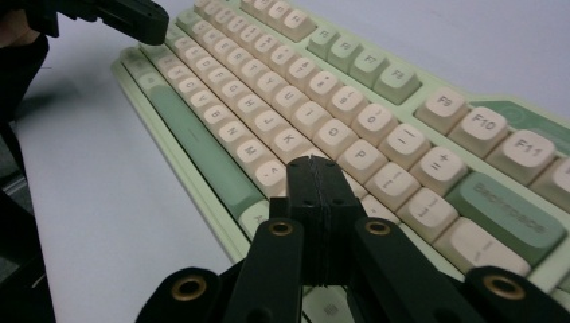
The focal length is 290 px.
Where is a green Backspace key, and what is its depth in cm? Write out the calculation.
Location: (504, 217)
Endpoints: (492, 234), (520, 196)
Apparent size = √((520 − 492)² + (234 − 196)²) = 47 px
Actual size ≈ 1.8 cm
Depth = focal length × actual size / apparent size = 290 × 1.8 / 47 = 11.1 cm
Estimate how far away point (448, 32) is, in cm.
21.7
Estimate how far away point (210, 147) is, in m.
0.164
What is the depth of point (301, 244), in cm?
6.4
